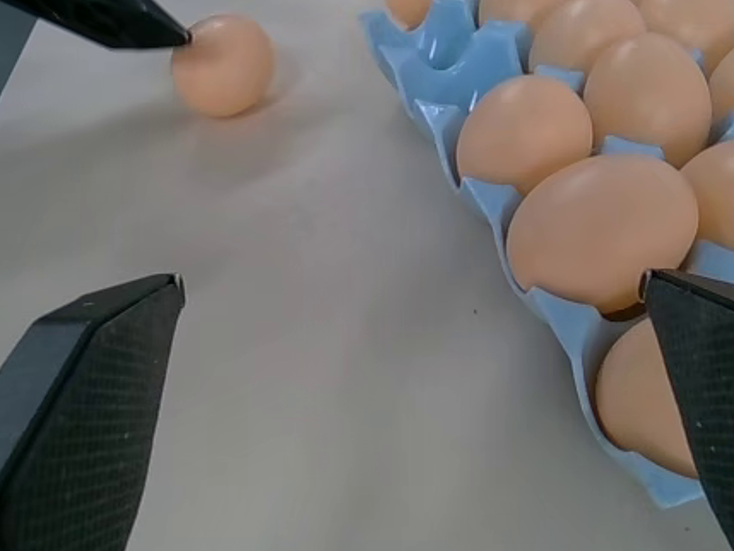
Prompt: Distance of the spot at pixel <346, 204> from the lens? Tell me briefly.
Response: Maybe 26 cm.

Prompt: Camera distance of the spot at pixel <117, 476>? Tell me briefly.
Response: It's about 8 cm away.

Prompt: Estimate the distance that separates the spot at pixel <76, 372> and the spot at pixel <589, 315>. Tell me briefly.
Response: About 13 cm.

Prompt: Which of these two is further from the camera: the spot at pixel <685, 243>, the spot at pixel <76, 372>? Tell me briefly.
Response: The farther one is the spot at pixel <685, 243>.

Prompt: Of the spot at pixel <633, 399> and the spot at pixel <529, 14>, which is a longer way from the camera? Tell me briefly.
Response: Farther: the spot at pixel <529, 14>

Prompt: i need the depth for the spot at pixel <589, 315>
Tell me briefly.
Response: I'd estimate 17 cm.

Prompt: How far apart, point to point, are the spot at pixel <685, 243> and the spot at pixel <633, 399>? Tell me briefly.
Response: That's roughly 5 cm.

